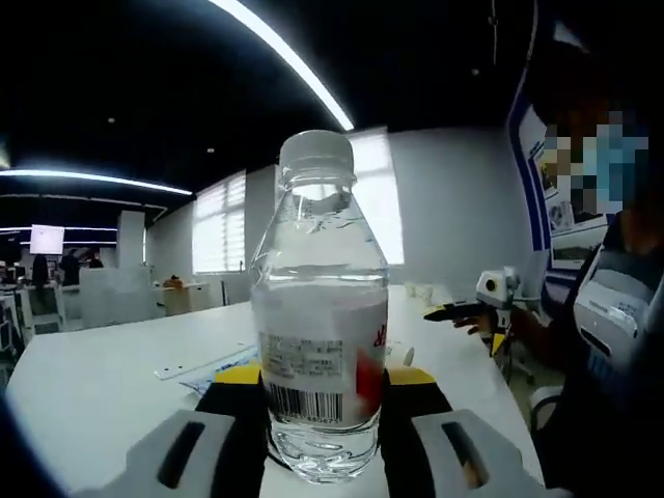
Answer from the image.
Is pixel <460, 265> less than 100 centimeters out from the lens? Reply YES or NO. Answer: NO
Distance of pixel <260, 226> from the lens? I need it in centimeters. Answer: 313 centimeters
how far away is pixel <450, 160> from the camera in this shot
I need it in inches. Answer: 81 inches
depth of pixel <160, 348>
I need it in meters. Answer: 0.43 meters
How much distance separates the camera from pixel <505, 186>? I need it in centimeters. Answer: 176 centimeters
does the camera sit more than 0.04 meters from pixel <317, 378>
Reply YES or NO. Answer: YES
